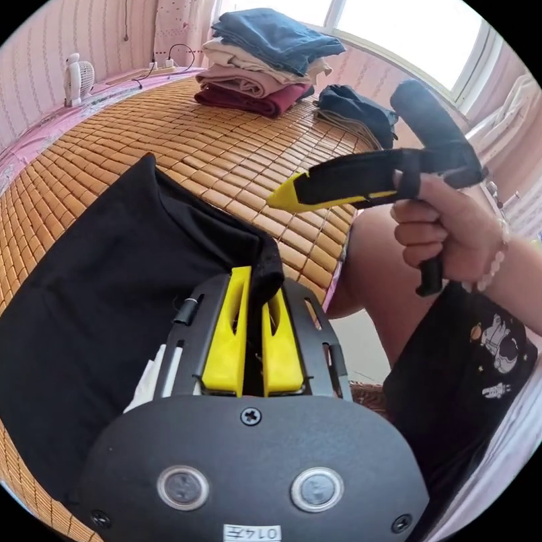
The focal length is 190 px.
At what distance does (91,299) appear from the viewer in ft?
0.431

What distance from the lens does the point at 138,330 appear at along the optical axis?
5.32 inches

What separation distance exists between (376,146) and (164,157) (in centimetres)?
52.8

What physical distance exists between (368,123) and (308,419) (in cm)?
61.0

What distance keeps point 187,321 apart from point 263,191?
0.211 meters

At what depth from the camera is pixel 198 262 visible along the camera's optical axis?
17.1 centimetres

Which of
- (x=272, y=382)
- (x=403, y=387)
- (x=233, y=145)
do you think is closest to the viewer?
(x=272, y=382)

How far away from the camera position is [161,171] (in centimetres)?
21.8

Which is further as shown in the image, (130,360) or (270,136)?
(270,136)

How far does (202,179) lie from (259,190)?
0.080m

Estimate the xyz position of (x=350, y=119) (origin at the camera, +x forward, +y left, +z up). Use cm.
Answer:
(39.4, -22.5, 41.0)

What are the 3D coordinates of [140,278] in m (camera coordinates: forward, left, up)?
(0.153, 0.123, -0.008)

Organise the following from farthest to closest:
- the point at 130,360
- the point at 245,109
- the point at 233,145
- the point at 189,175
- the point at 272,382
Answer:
the point at 245,109 → the point at 233,145 → the point at 189,175 → the point at 130,360 → the point at 272,382

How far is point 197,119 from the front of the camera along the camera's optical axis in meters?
0.314

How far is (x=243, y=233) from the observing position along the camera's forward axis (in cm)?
18.5

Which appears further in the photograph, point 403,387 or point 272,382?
point 403,387

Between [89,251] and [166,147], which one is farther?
[166,147]

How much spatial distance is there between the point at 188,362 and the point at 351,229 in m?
0.275

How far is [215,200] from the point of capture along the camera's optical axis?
21.9cm

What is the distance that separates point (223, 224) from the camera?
18.9 centimetres

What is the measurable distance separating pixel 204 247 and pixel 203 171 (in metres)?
0.143

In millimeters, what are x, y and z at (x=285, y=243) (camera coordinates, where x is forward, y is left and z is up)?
(214, -17, 32)

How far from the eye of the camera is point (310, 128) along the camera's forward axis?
378 millimetres
